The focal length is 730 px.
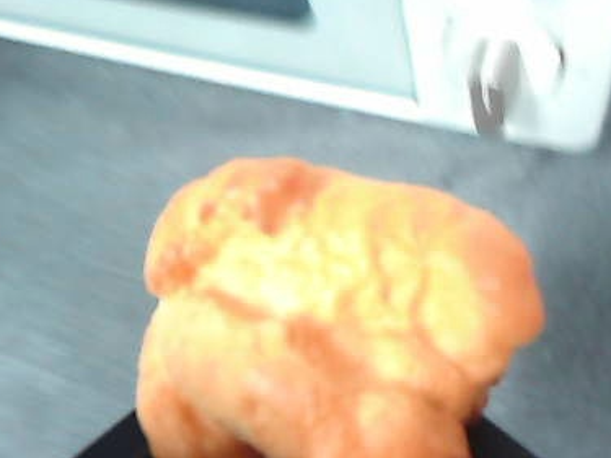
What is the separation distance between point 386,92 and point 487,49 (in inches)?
2.75

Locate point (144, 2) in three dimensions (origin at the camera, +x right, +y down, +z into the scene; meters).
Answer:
(-0.067, -0.094, 0.303)

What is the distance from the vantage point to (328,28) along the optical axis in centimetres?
25.9

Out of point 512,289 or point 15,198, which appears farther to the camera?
point 15,198

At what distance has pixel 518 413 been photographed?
0.267 m

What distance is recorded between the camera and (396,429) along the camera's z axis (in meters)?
0.085

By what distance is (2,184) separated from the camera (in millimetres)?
360

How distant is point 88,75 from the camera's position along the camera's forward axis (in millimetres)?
374

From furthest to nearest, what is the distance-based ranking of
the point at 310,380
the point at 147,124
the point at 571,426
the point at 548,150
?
the point at 147,124 → the point at 548,150 → the point at 571,426 → the point at 310,380

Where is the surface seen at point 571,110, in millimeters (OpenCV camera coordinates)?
(88, -39, 244)

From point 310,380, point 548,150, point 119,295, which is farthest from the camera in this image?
point 119,295

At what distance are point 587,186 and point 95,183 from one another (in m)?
0.219

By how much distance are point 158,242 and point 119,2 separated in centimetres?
23.9

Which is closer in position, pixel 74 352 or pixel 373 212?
pixel 373 212

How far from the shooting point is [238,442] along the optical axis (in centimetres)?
9.3

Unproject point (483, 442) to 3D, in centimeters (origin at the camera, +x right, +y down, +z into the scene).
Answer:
(2.3, 2.8, 9.6)

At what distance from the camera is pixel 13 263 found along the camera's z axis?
0.341 metres

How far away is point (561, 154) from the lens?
30.0 cm

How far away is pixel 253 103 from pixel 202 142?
3.0 cm

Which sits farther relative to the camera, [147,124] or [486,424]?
[147,124]

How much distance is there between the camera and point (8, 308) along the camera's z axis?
13.09 inches

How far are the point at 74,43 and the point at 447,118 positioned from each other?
0.191 metres

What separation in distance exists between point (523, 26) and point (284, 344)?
0.158 meters
